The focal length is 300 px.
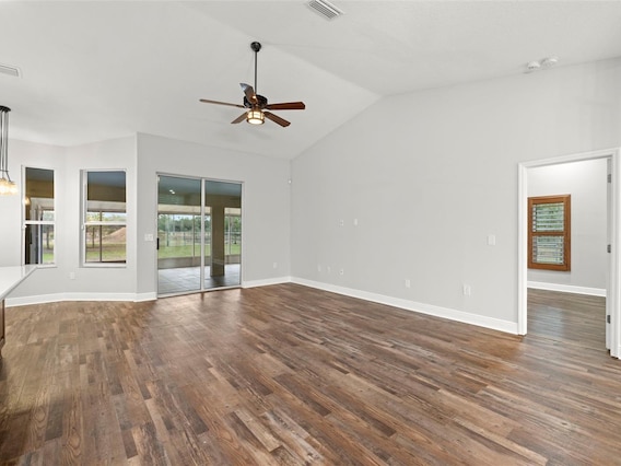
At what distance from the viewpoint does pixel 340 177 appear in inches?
254

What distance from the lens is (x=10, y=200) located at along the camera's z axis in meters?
5.69

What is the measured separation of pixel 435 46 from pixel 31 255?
7.52 meters

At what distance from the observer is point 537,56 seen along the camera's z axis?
3310 mm

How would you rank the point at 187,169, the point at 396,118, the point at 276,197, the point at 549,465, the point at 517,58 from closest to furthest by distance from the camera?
the point at 549,465 → the point at 517,58 → the point at 396,118 → the point at 187,169 → the point at 276,197

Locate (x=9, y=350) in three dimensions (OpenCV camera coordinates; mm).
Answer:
(-3333, 1307, 3538)

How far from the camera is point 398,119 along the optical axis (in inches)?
206

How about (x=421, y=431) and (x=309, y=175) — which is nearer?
(x=421, y=431)

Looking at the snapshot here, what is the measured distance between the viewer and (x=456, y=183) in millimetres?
4457

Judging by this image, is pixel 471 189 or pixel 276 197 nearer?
pixel 471 189

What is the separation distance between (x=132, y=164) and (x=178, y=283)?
270 cm

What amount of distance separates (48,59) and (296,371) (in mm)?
4592

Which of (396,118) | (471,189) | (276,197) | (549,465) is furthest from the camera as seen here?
(276,197)

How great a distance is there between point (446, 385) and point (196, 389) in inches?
85.1

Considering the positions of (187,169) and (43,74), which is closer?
(43,74)

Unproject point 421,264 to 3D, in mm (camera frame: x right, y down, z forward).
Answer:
(1848, 516, 4896)

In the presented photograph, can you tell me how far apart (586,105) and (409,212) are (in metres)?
2.57

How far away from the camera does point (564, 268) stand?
6213 millimetres

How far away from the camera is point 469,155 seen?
431 centimetres

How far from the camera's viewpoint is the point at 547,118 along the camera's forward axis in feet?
11.8

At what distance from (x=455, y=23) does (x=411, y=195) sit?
2.56m

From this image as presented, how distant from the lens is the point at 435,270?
4.70 meters

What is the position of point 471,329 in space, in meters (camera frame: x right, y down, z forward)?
(2.21, 1.32, 4.00)
